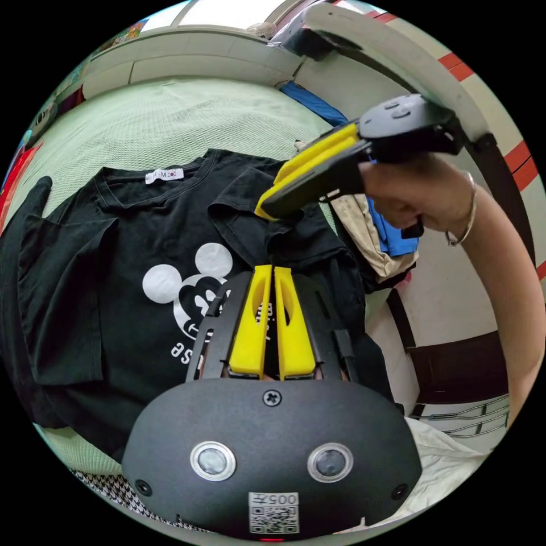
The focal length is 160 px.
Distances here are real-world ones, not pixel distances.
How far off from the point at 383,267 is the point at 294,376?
0.991ft

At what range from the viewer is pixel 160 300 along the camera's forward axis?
0.563ft

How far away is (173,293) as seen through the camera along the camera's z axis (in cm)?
18.1

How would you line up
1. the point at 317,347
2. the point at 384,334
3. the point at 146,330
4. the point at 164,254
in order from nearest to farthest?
the point at 317,347 → the point at 146,330 → the point at 164,254 → the point at 384,334

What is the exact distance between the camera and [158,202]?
0.628 ft

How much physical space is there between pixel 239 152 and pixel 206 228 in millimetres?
227

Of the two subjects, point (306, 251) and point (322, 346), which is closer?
point (322, 346)

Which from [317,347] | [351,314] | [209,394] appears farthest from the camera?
[351,314]

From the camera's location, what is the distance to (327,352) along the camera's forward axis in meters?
0.069

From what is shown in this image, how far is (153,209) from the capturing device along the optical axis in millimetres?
188

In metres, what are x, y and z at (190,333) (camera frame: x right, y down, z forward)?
(-0.106, 0.069, 0.176)

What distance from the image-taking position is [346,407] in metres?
0.043

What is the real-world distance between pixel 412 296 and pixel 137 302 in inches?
71.47

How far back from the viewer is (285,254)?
258mm

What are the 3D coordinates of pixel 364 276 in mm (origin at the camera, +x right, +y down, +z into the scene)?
(186, -2, 309)

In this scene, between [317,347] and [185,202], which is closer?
[317,347]

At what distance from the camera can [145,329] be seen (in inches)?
5.99

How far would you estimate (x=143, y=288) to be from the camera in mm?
163

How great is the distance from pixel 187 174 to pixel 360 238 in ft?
1.172

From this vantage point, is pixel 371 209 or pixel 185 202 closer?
pixel 185 202

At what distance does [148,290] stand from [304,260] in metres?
0.238

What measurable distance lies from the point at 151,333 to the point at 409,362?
8.051ft

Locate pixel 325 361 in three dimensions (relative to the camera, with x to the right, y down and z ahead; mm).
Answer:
(23, 38, 65)
